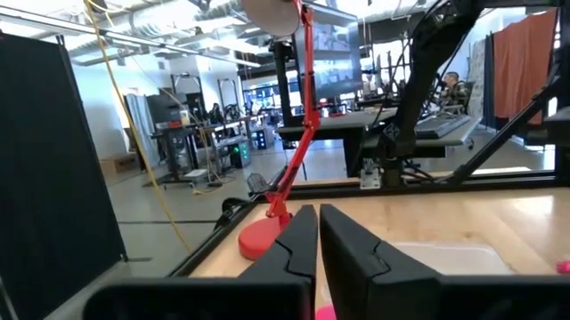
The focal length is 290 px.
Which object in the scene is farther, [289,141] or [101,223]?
[101,223]

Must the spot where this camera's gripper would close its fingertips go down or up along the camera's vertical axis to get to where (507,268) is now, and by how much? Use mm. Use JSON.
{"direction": "down", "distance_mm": 118}

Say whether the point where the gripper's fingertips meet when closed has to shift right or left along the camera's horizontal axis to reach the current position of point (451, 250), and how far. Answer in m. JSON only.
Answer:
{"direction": "right", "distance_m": 0.224}

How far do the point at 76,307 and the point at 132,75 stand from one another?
4.166 m

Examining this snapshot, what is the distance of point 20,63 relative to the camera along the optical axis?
5.997 ft

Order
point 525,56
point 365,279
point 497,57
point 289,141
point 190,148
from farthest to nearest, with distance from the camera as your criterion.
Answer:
point 190,148, point 497,57, point 525,56, point 289,141, point 365,279

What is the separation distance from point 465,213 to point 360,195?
0.823ft

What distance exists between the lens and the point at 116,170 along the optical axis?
15.892ft

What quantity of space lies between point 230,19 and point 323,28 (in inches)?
160.23

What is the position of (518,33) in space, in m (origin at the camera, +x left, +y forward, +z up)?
(-2.604, 3.214, 1.465)

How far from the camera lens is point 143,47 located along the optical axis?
493.5cm

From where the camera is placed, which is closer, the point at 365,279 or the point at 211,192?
the point at 365,279

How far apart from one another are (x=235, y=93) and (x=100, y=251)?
3.572 meters

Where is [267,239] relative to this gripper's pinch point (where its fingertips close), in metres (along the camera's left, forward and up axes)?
(0.047, 0.428, -0.123)

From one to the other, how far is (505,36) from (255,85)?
3.621 metres

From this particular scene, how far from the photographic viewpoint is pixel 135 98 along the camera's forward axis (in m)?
4.711

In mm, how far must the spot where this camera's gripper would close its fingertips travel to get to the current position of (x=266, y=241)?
441

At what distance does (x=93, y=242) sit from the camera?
2138 millimetres

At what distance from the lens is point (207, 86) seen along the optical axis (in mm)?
5130

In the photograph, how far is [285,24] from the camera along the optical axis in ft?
1.876

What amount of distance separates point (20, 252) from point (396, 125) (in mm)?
2185

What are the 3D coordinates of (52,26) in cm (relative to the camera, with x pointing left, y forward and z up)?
(314.8, 383.3, 184.1)

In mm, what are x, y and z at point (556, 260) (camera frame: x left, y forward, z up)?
(-375, 399, -137)

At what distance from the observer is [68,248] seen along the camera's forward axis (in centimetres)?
195.4

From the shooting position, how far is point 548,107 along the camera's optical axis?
24.58 inches

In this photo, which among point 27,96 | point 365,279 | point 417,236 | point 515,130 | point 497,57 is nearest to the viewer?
point 365,279
